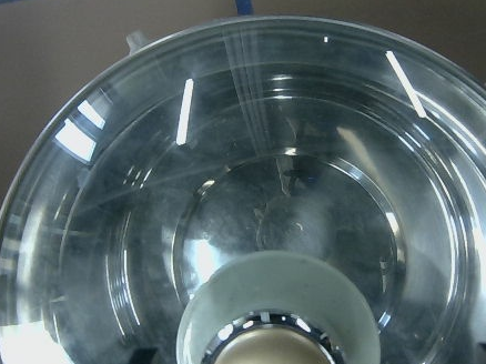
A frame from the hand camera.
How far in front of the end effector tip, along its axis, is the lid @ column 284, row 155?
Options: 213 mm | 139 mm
139 mm
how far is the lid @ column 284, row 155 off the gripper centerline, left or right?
left by 7 mm
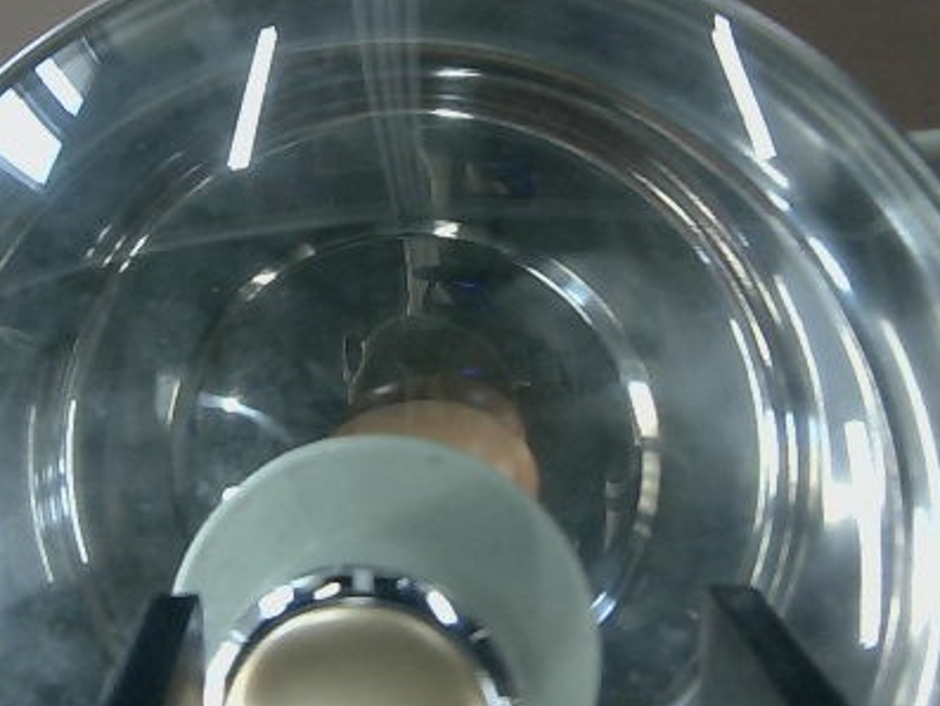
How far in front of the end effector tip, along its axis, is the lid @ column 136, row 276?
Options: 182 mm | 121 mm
121 mm
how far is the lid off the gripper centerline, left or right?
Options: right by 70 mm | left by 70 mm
left by 70 mm
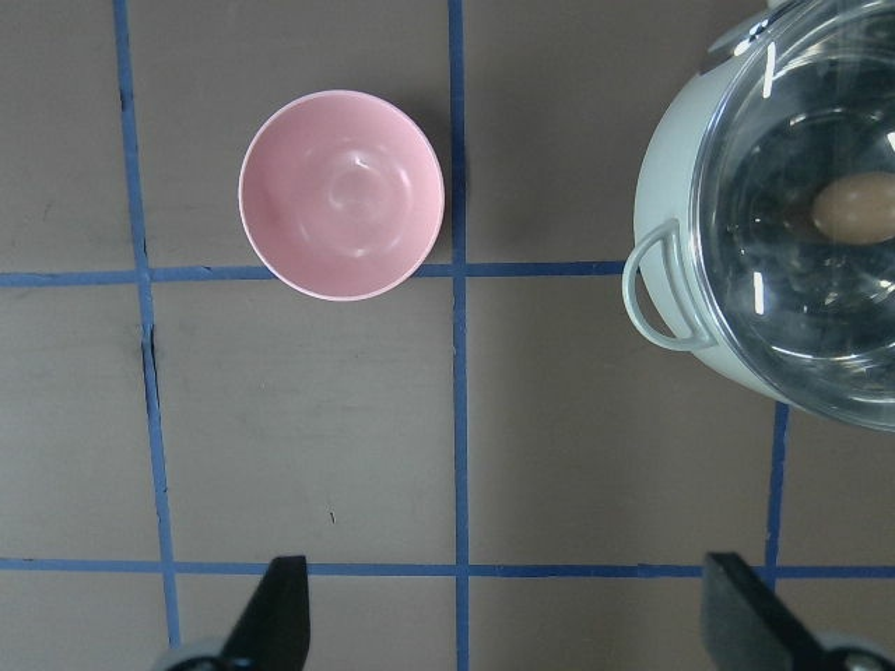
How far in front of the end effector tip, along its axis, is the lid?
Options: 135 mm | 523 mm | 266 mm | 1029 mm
266 mm
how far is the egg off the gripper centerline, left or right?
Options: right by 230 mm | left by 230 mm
right by 230 mm
